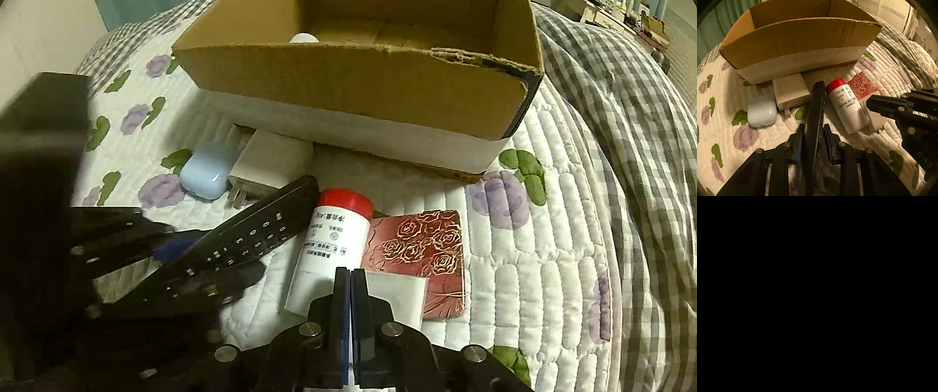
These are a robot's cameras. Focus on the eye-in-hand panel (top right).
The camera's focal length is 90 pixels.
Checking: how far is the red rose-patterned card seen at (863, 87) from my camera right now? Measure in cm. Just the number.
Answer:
14.7
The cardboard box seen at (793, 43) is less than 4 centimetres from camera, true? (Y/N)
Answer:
N
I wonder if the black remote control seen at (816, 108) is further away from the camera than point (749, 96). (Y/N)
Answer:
N
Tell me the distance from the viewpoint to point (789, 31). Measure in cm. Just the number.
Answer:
6.4
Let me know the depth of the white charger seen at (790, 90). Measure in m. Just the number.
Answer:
0.125
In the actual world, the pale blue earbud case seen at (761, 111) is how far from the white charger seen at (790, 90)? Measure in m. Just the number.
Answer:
0.050
